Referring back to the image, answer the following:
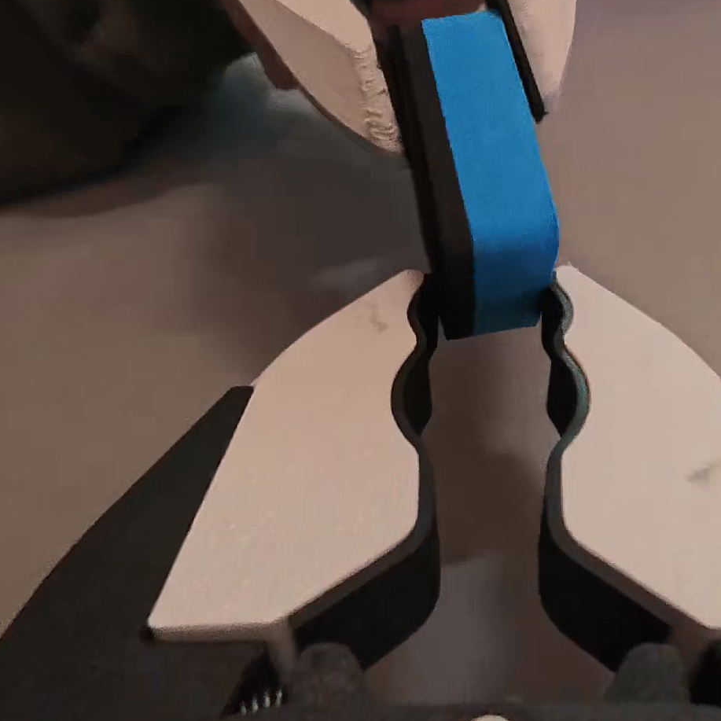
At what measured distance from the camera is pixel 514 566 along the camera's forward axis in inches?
6.56

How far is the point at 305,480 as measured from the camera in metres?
0.083

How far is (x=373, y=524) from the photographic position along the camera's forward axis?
76 millimetres

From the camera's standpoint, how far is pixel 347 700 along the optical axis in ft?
0.199

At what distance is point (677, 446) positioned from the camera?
0.255ft

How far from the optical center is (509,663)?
0.155m

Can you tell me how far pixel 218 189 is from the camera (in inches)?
11.47

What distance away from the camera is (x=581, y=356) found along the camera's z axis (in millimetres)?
95

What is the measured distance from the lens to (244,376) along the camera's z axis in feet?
0.750
